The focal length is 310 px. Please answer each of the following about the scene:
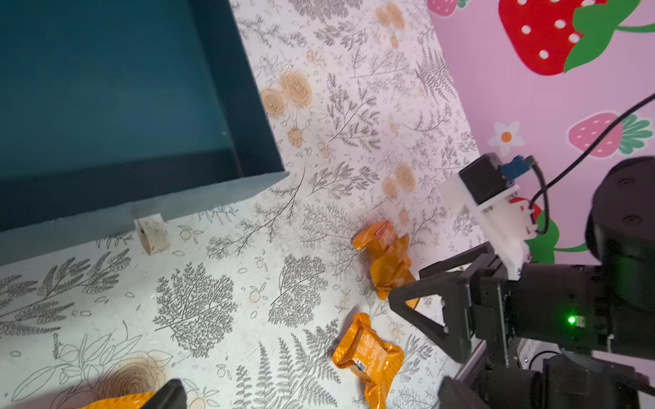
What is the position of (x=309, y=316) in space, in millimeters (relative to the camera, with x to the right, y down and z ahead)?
(-17, 94, 271)

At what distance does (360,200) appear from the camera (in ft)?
1.134

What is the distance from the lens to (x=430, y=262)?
0.393m

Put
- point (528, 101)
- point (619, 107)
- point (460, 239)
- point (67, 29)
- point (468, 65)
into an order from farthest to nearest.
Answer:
point (468, 65)
point (528, 101)
point (619, 107)
point (460, 239)
point (67, 29)

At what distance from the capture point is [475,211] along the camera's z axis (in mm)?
247

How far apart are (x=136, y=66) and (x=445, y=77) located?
484 millimetres

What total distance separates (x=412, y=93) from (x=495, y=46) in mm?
252

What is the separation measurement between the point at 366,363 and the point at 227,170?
20.1 centimetres

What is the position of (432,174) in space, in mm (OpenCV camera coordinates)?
(149, -39, 447)

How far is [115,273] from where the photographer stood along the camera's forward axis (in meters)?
0.193

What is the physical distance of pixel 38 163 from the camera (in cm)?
17.9

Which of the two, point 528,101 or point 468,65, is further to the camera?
point 468,65

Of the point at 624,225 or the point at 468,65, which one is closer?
the point at 624,225

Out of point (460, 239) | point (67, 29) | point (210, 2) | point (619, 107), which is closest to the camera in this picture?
point (67, 29)

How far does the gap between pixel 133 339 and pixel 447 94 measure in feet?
1.773

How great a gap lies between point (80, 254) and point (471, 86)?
26.63 inches

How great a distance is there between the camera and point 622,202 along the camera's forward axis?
0.586ft

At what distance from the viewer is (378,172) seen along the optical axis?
0.377 m

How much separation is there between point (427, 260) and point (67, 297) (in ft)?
1.163

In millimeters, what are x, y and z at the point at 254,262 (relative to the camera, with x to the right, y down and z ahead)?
(-62, 46, 252)

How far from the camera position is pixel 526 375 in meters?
0.371

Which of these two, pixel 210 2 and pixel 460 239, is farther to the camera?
pixel 460 239

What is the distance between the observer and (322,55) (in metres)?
0.367
